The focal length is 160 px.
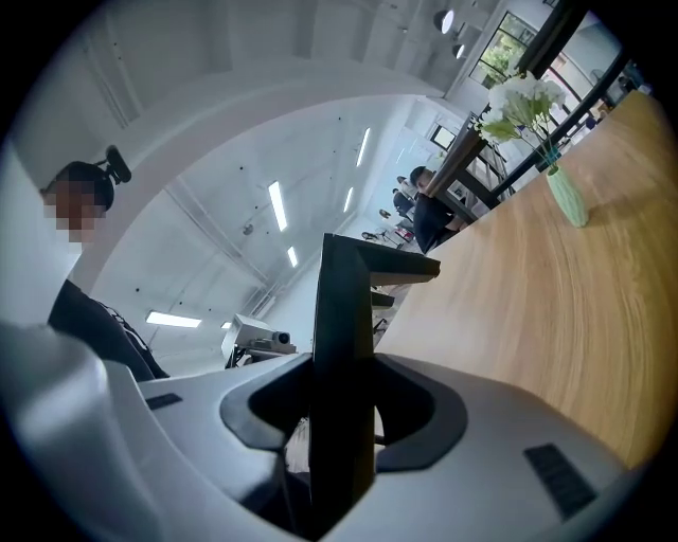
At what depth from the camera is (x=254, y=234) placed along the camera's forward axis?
11.729 feet

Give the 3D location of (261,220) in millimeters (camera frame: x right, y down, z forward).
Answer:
(-1921, -1276, 3473)

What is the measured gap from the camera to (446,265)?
630 millimetres

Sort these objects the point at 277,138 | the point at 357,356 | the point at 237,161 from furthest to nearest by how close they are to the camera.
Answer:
the point at 277,138
the point at 237,161
the point at 357,356

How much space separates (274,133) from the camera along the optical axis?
7.323 feet

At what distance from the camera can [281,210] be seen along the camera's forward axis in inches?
108.04

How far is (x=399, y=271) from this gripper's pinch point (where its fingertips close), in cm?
7.5

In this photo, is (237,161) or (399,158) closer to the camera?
(237,161)

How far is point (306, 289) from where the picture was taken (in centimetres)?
555.2

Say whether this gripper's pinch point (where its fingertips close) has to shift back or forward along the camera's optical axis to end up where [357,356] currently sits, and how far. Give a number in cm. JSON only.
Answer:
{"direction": "back", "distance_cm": 1.8}

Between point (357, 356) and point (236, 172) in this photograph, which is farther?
point (236, 172)

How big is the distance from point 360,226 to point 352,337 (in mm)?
6495

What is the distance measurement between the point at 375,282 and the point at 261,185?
368.0 centimetres

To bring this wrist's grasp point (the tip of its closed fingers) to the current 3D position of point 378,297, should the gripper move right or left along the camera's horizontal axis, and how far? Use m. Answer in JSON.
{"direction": "right", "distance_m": 0.051}

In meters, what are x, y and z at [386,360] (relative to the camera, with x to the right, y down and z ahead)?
(0.025, 0.049, 0.083)

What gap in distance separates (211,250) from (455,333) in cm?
352.1

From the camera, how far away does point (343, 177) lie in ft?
16.442

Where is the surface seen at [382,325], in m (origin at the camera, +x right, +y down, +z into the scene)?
(0.790, 0.986, 2.931)

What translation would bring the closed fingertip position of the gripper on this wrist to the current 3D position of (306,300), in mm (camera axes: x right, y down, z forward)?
(-1208, 853, 5329)

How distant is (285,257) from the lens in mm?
5386

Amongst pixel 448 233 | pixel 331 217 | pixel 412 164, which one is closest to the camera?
pixel 448 233

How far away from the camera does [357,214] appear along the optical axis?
20.912 ft

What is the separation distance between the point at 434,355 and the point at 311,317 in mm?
5191

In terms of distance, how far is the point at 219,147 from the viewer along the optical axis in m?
1.662

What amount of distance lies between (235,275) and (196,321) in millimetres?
1556

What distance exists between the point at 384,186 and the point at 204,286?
19.780 ft

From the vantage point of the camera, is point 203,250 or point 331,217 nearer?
point 203,250
